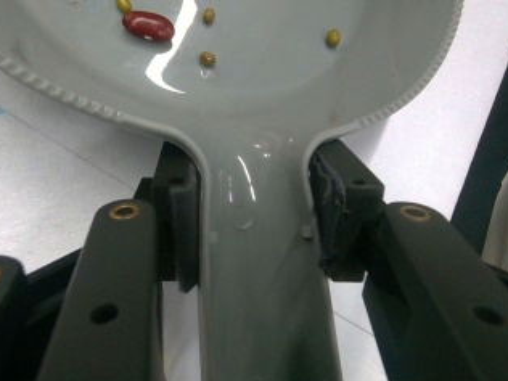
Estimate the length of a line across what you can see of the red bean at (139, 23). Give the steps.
True size: about 1.5 cm
Edge pixels: (122, 19), (172, 31)
Apparent size = sqrt((172 - 122)^2 + (31 - 19)^2) = 51 px
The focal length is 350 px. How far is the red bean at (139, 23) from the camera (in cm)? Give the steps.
Distance from the camera = focal length * true size / apparent size = 350 * 1.5 / 51 = 10.3 cm
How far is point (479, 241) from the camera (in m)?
0.244
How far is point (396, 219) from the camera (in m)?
0.072
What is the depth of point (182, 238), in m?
0.077
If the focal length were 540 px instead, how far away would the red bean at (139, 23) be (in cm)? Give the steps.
Distance from the camera = focal length * true size / apparent size = 540 * 1.5 / 51 = 15.9 cm
